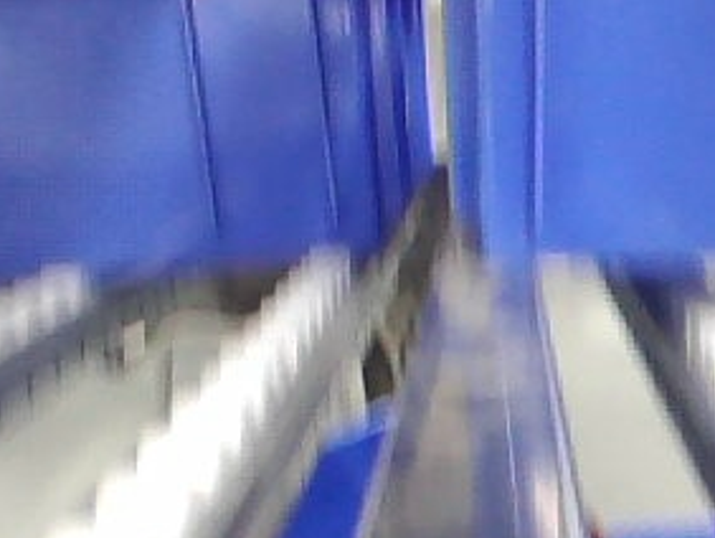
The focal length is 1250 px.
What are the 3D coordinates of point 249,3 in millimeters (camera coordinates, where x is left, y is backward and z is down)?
(55, -652, -137)

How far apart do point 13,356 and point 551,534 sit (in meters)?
0.377

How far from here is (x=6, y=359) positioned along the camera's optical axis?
0.582 metres

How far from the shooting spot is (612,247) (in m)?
0.456

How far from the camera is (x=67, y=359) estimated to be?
61.8 cm

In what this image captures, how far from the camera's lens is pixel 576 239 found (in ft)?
1.496

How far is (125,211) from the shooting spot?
2.252 ft

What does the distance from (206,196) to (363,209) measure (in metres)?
0.085

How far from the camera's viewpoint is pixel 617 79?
17.12 inches

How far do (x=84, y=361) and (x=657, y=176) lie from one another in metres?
0.315

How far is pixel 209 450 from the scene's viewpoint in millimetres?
383

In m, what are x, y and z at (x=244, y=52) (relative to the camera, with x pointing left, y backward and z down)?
(0.059, -0.658, -0.113)

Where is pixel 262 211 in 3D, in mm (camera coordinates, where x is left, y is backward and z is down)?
(51, -680, -31)

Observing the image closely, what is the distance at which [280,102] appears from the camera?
2.171 ft

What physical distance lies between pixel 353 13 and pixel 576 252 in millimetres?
258

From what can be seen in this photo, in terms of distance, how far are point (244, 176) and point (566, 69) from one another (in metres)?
0.276

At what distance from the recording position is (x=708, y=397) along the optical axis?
1.319ft
